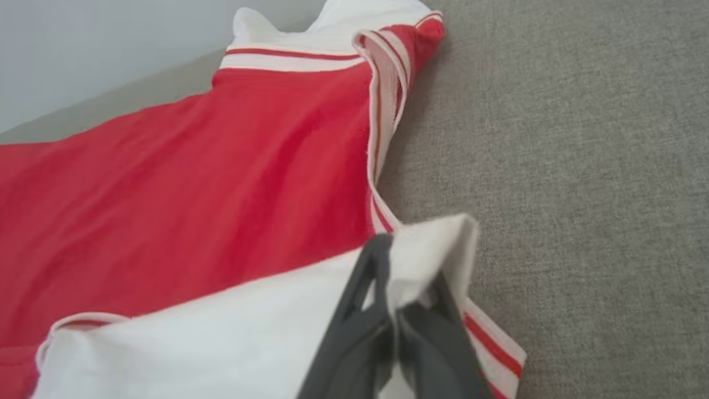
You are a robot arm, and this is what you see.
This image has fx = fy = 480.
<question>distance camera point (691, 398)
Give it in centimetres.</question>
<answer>Depth: 11.3cm.</answer>
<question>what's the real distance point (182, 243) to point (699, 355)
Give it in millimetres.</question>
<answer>approx 191mm</answer>
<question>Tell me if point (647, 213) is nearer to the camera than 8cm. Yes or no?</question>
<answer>no</answer>
